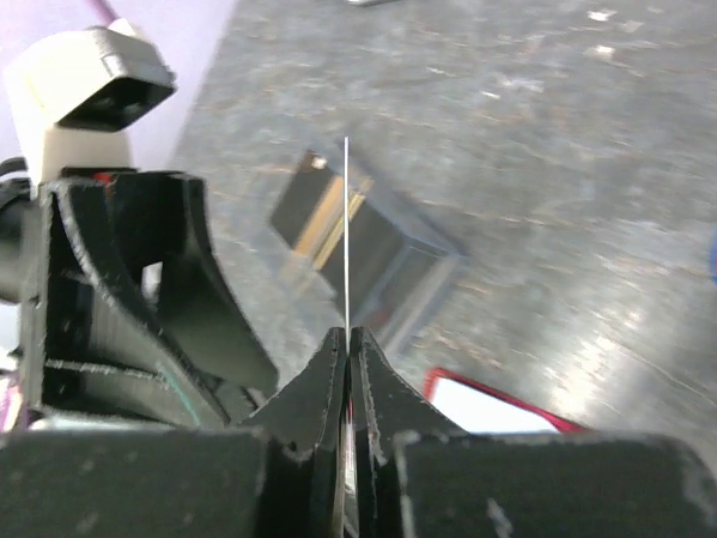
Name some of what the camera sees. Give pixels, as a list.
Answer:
- thin credit card [346,227]
- clear card holder [389,257]

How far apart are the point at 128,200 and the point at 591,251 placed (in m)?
0.242

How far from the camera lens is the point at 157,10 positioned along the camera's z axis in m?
0.671

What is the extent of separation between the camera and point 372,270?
0.399 meters

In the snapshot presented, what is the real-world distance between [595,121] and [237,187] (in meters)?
0.380

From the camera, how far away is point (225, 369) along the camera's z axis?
0.891 feet

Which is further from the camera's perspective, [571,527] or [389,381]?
[389,381]

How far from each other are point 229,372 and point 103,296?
0.289ft

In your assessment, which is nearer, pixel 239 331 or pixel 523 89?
pixel 239 331

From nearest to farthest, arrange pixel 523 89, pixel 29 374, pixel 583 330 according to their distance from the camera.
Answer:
pixel 29 374 → pixel 583 330 → pixel 523 89

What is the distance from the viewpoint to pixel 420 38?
16.28 inches

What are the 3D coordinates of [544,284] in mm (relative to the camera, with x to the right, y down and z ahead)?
(108, 9, 301)

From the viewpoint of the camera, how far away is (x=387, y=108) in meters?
0.425

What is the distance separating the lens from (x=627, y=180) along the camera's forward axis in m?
0.281

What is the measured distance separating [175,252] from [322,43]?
323 mm

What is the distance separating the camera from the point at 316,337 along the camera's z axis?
429mm

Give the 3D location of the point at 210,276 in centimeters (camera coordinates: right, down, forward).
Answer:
(-7.8, 0.4, 27.0)

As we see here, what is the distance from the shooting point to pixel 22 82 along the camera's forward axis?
8.55 inches
